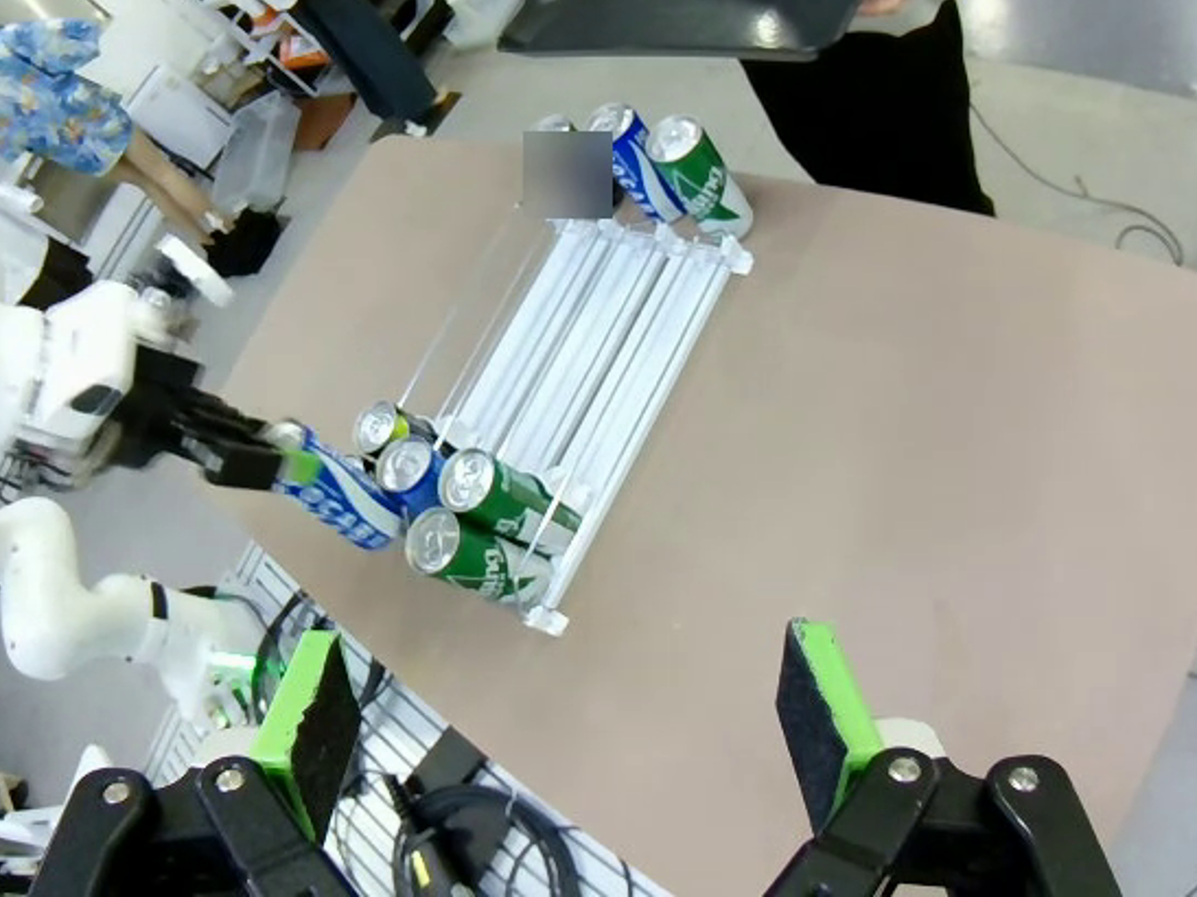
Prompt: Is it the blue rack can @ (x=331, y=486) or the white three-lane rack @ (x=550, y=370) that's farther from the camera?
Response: white three-lane rack

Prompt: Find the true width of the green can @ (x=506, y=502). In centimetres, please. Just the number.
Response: 5.2

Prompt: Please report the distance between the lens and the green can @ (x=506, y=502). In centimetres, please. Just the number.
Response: 59.2

